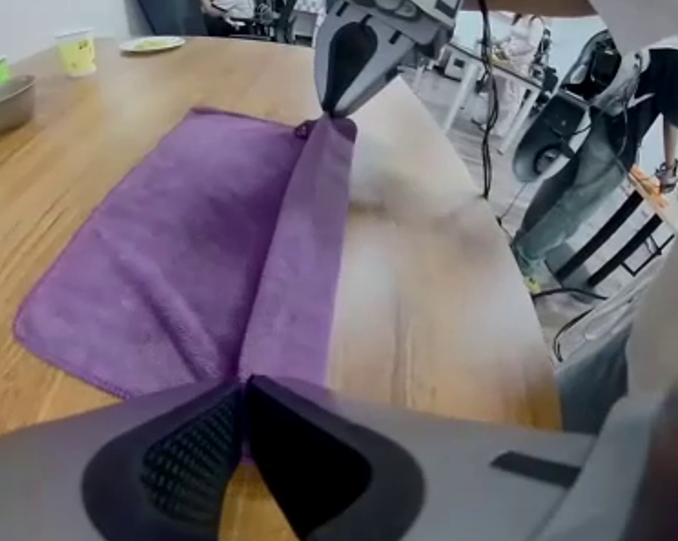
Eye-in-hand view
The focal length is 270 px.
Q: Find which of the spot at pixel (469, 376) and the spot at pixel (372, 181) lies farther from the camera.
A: Of the spot at pixel (469, 376) and the spot at pixel (372, 181), the one farther from the camera is the spot at pixel (372, 181).
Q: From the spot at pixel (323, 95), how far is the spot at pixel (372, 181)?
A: The distance from the spot at pixel (323, 95) to the spot at pixel (372, 181) is 10.1 centimeters.
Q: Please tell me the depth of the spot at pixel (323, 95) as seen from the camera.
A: The spot at pixel (323, 95) has a depth from the camera of 25.1 centimeters.
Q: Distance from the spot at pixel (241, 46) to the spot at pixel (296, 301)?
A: The vector from the spot at pixel (296, 301) to the spot at pixel (241, 46) has a length of 66.2 centimeters.
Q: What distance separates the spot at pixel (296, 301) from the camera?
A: The spot at pixel (296, 301) appears at a camera distance of 15.8 centimeters.
